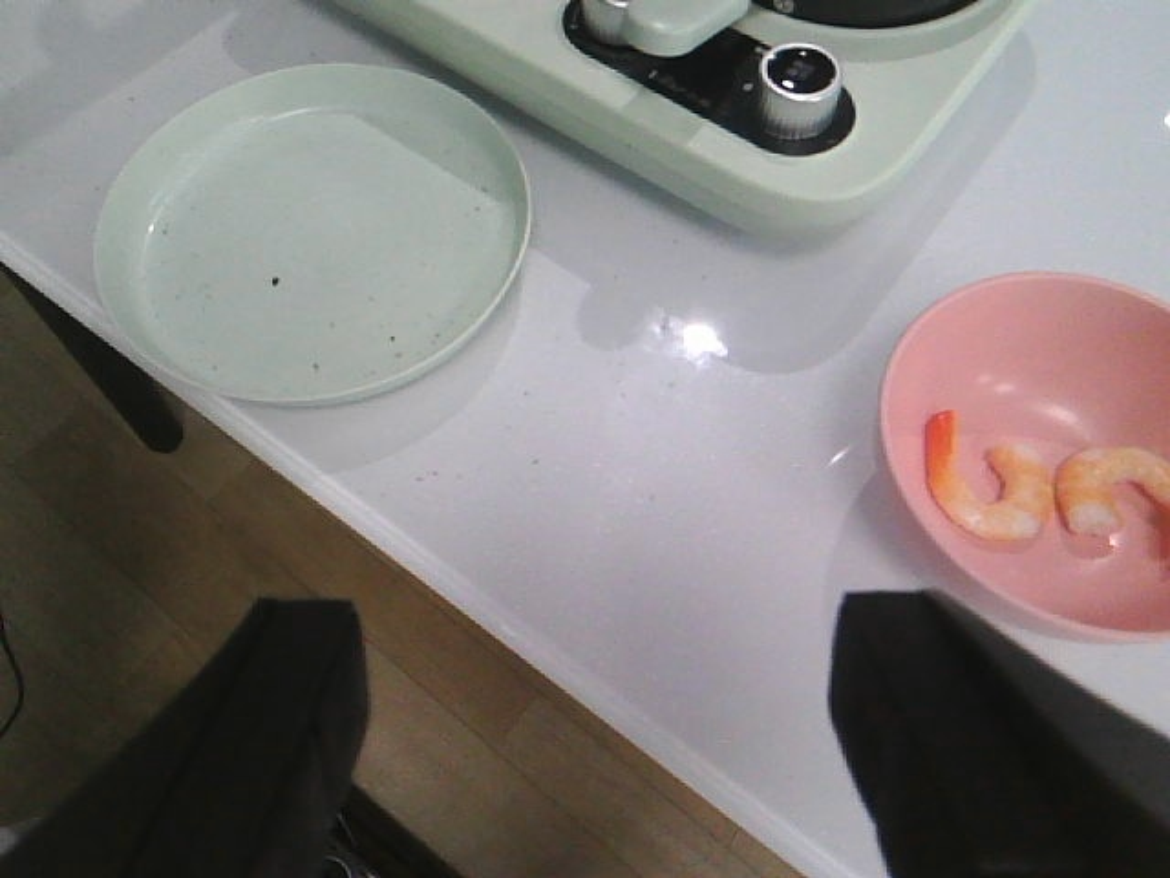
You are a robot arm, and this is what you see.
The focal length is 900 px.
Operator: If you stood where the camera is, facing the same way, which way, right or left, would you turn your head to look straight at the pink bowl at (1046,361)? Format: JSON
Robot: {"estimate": "right"}
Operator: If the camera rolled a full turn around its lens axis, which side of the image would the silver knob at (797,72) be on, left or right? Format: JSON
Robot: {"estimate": "right"}
